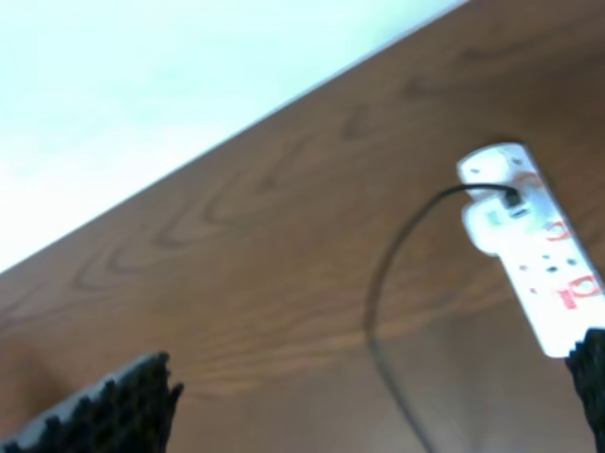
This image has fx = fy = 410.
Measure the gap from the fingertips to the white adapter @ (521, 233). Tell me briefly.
29.8 cm in a straight line.

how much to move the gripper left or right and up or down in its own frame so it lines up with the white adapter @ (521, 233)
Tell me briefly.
You'd move 14.1 cm to the right and 8.3 cm down.

